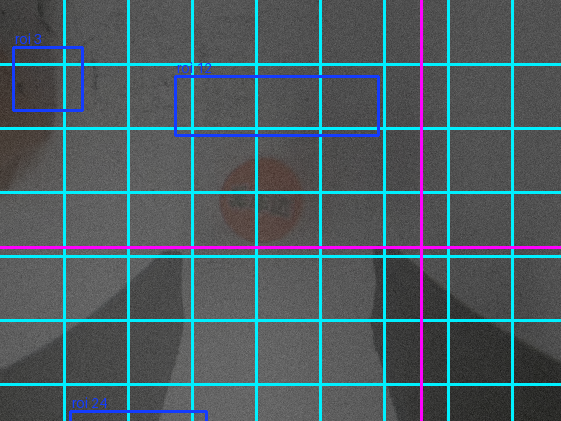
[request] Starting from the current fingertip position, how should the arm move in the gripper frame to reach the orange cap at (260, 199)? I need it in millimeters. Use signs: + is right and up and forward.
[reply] (-5, 13, 29)
